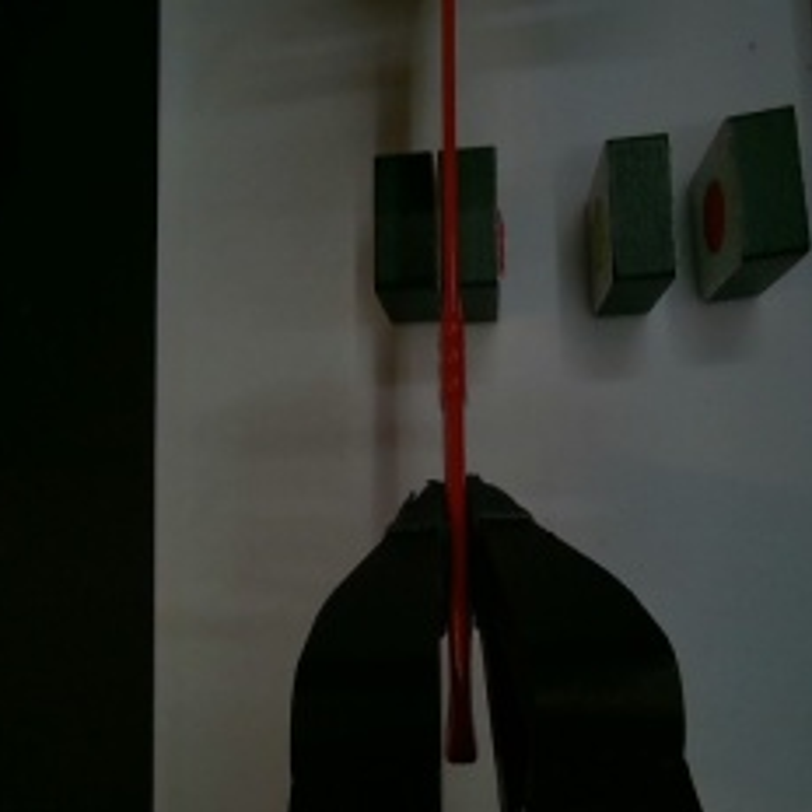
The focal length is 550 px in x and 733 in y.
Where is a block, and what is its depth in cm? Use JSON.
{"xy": [747, 194], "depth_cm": 17.4}
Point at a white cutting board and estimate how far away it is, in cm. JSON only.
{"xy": [691, 449], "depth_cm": 20.4}
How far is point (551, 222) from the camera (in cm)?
21.7
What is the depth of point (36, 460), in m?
0.24
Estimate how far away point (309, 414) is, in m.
0.23
